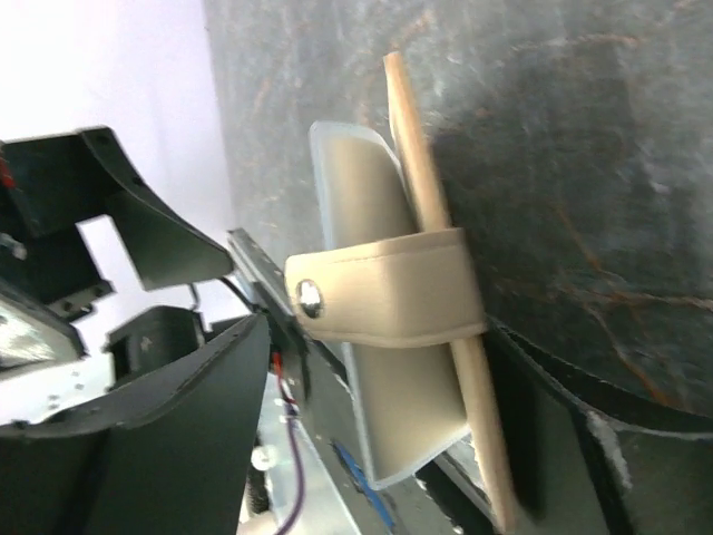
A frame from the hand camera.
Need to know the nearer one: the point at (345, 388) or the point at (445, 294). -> point at (445, 294)
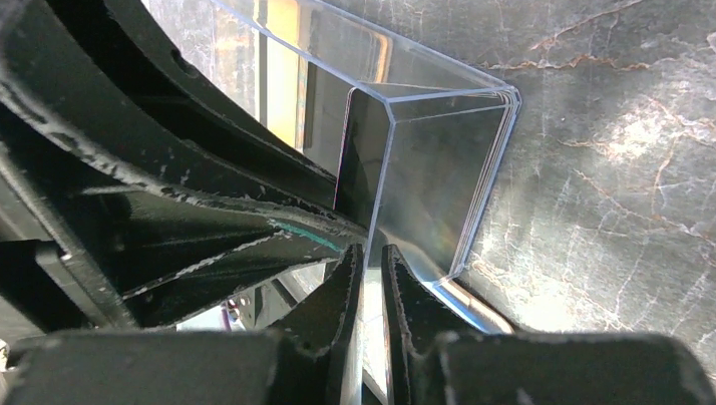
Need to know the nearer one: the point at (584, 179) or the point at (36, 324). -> point at (36, 324)
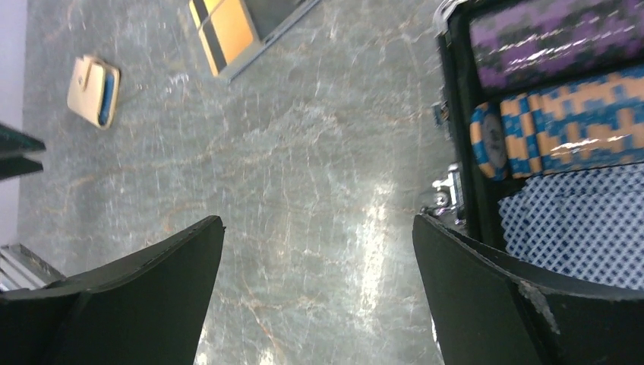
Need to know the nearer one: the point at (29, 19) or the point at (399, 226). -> point at (399, 226)
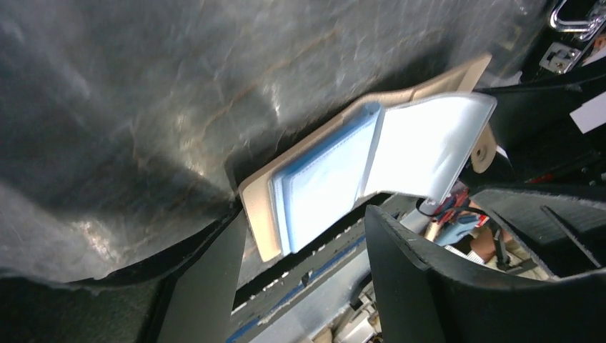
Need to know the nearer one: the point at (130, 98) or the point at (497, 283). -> point at (497, 283)
